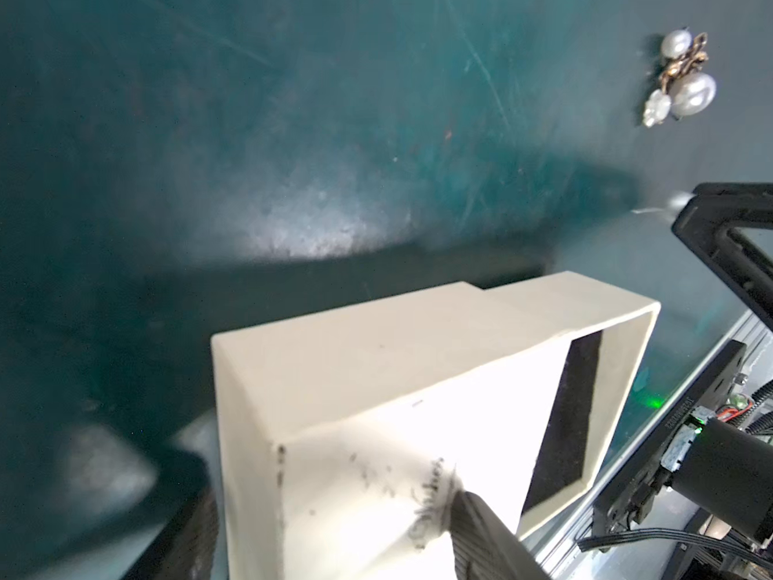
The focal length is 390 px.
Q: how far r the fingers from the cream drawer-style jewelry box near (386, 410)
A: 3.8 centimeters
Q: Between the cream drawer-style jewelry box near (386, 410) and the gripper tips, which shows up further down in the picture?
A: the gripper tips
